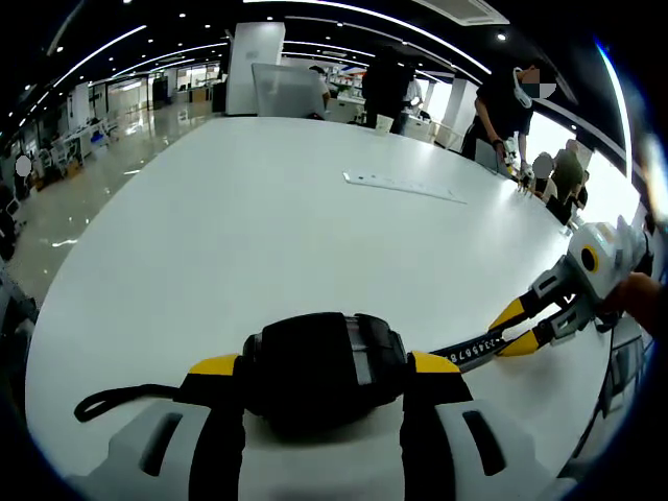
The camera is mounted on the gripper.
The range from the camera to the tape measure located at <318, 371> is 0.07 metres.
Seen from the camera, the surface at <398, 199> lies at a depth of 0.38 metres.
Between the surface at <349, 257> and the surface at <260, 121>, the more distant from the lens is the surface at <260, 121>.
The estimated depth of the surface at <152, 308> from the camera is 0.16 metres.
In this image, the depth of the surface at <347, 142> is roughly 0.62 metres.
